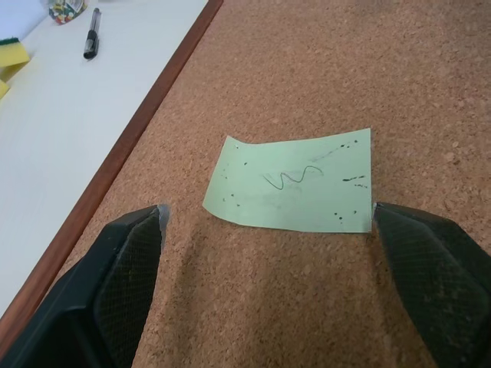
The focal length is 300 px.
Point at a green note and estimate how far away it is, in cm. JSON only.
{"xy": [309, 184], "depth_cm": 14.0}
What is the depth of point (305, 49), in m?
0.198
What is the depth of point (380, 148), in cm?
13.8
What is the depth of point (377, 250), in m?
0.115
